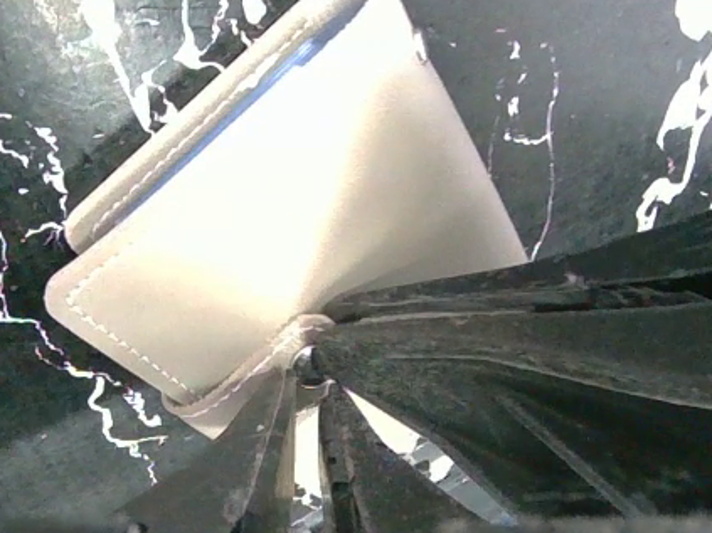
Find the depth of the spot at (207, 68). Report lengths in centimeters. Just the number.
12.7

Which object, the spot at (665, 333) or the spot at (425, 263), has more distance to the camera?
spot at (425, 263)

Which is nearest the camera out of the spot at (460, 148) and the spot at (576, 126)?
spot at (460, 148)

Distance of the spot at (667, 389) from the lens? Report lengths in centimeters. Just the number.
9.3

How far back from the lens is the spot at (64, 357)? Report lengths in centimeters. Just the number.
13.9

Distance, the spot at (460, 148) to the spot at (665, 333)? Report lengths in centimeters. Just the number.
6.4

